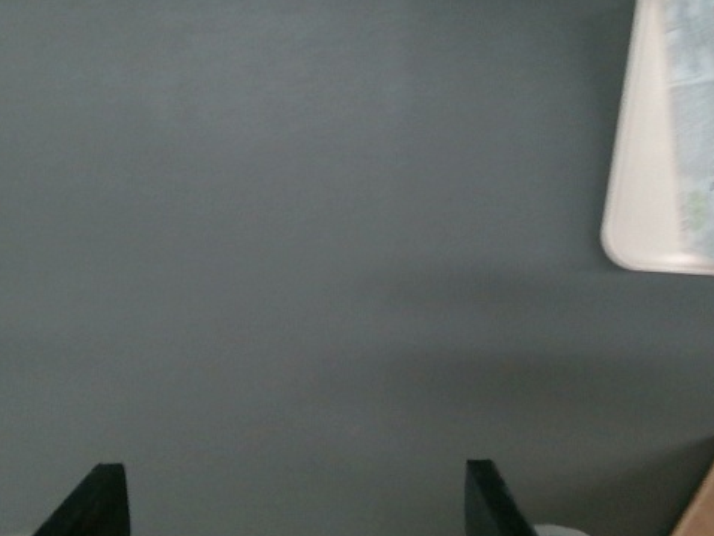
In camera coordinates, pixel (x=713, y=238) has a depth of 52.1 cm.
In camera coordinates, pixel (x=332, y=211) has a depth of 53.5 cm.
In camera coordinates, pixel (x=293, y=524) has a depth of 61.0 cm.
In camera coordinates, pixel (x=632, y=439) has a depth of 57.0 cm.
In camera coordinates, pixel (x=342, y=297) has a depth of 55.2 cm.
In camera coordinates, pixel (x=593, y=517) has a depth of 59.0 cm.
